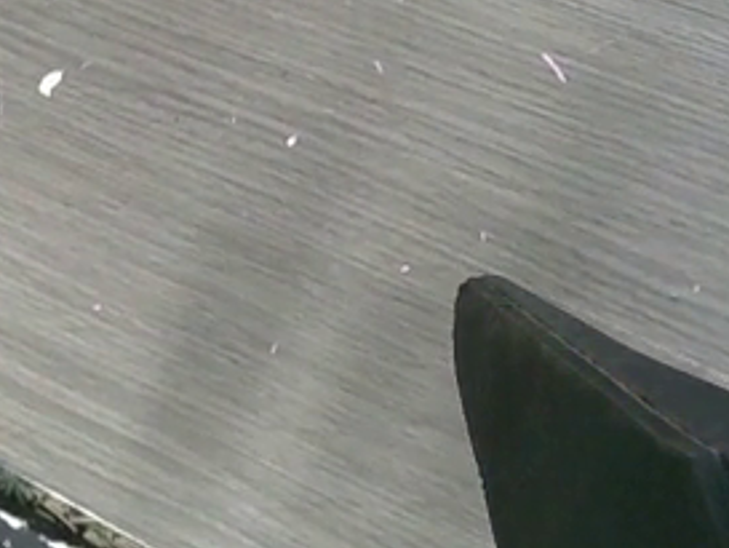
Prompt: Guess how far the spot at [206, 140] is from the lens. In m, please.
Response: 0.312 metres

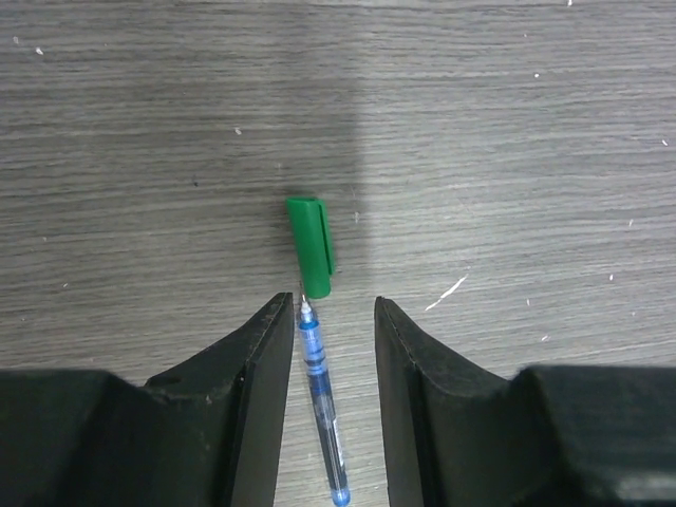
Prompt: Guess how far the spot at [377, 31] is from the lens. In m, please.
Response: 0.143 metres

